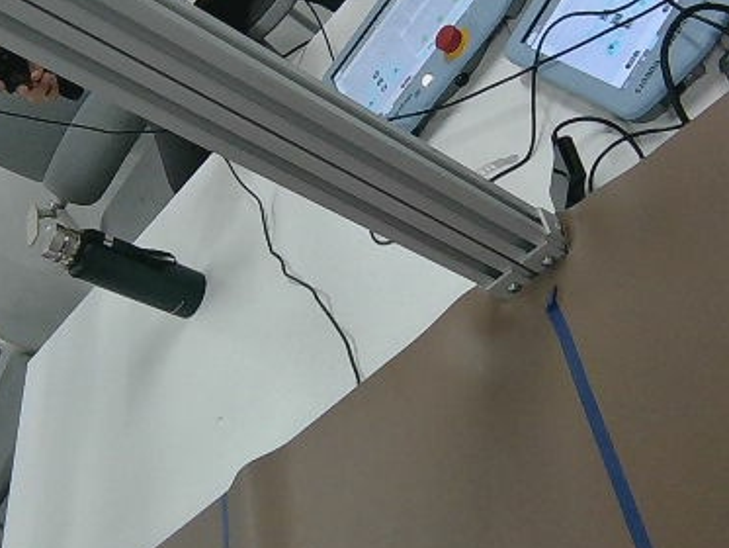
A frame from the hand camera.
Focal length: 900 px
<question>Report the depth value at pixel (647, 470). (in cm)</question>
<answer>52.6 centimetres.</answer>
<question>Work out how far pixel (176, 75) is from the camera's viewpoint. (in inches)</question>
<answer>18.4 inches.</answer>
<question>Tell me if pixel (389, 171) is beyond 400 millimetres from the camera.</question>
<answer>Yep.</answer>
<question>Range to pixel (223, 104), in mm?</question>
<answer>490 millimetres.</answer>
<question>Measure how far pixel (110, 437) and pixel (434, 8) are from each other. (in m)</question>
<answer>0.783 metres.</answer>
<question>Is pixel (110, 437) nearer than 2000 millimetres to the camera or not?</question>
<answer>Yep.</answer>
